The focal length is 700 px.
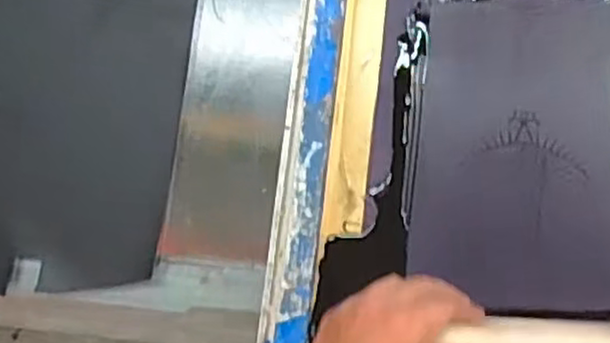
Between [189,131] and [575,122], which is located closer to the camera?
[575,122]

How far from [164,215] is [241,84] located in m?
0.13

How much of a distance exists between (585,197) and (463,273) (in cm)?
11.6

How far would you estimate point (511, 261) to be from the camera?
0.55 m

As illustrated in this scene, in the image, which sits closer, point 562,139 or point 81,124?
point 562,139

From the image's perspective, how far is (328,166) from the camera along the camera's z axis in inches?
23.38

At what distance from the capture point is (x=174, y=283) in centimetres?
62.9

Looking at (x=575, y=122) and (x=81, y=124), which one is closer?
(x=575, y=122)

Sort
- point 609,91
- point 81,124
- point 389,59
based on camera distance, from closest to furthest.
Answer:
point 609,91 < point 389,59 < point 81,124

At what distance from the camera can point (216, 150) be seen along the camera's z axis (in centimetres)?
62.9

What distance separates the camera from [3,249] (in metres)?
0.67

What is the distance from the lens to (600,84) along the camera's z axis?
54.1 centimetres

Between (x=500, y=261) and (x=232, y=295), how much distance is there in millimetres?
227

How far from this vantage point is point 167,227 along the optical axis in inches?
24.94

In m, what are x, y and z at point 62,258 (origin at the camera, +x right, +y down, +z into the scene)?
(-0.204, 0.073, 0.654)

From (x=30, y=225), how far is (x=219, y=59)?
0.722 ft

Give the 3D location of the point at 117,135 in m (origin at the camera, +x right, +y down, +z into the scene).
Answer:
(-0.161, -0.033, 0.652)

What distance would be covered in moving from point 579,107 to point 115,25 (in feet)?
1.35

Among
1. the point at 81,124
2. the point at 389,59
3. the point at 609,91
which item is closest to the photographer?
the point at 609,91

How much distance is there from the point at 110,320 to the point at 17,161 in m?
0.17

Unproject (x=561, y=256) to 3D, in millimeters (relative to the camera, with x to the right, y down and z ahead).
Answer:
(205, 68, 542)

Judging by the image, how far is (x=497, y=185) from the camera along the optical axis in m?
0.56

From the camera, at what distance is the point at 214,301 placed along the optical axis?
0.62m
